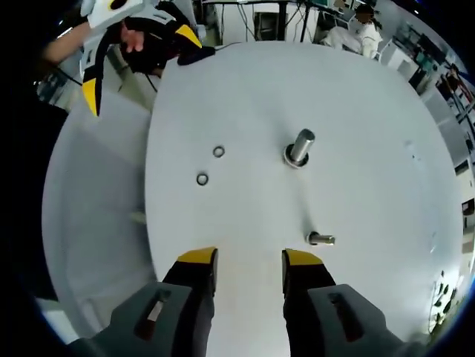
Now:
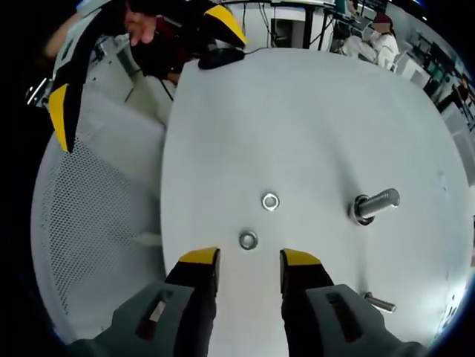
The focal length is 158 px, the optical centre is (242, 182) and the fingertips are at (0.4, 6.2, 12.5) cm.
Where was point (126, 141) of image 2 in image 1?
[121, 123]
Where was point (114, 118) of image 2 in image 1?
[114, 105]
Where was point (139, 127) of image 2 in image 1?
[131, 112]
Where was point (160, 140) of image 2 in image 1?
[146, 122]
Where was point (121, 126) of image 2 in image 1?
[118, 111]
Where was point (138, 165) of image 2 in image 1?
[127, 146]
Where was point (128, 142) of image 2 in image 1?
[123, 123]
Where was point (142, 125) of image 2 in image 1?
[132, 110]
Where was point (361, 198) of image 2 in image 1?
[291, 146]
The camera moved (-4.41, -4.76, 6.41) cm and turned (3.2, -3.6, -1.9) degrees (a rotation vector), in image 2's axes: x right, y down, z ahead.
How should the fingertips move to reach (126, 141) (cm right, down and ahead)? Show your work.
Same point in image 1: (121, 123)
Lens distortion: too large to triangulate
Estimated depth ~ 16.8 cm
Right of the camera ~ -15.9 cm
Down from the camera ~ -5.5 cm
From the fingertips = (right, down, depth) - fingertips = (-15.9, -5.5, 16.8) - (0.4, 6.2, 12.5) = (-16.3, -11.7, 4.3) cm
Would the fingertips close on that exact spot? no
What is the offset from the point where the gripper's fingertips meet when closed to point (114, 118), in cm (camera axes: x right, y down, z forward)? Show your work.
Same point in image 1: (114, 105)
Lens distortion: too large to triangulate
Estimated depth ~ 14.5 cm
Right of the camera ~ -17.0 cm
Down from the camera ~ -8.4 cm
From the fingertips = (right, down, depth) - fingertips = (-17.0, -8.4, 14.5) - (0.4, 6.2, 12.5) = (-17.4, -14.6, 2.0) cm
Would the fingertips close on that exact spot? no
